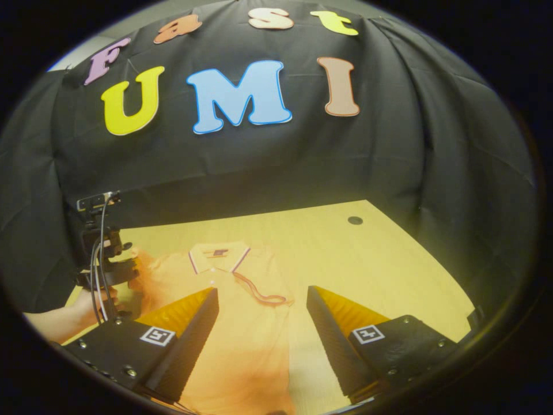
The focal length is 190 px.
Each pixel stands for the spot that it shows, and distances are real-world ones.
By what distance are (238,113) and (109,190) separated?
65.9cm

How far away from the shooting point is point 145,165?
54.8cm

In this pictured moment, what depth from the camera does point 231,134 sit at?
1.854ft

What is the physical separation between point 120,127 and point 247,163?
21.32 inches

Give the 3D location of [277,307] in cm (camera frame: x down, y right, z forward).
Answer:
(22.1, 0.6, 31.1)

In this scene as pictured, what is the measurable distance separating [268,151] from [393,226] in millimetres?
515

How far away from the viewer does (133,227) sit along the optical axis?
0.65 m

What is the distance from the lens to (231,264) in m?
0.43

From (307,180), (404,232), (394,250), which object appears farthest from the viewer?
(307,180)

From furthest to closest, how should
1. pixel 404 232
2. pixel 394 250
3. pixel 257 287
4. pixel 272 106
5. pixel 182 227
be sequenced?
pixel 182 227
pixel 272 106
pixel 404 232
pixel 394 250
pixel 257 287

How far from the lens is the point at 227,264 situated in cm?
42.7

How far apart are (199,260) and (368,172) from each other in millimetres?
714

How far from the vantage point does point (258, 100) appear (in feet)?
1.70

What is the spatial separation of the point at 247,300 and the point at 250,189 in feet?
1.45

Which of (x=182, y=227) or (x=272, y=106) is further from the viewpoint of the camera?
(x=182, y=227)

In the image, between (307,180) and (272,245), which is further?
(307,180)

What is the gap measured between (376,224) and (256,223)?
40.7cm

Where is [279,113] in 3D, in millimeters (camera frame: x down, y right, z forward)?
(-361, 17, 552)

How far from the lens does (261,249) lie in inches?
18.97

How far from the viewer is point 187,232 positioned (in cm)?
57.2

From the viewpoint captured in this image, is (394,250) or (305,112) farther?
(305,112)

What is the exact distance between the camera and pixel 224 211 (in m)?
0.68

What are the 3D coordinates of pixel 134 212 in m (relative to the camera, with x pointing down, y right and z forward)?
(0.022, -0.606, 0.617)
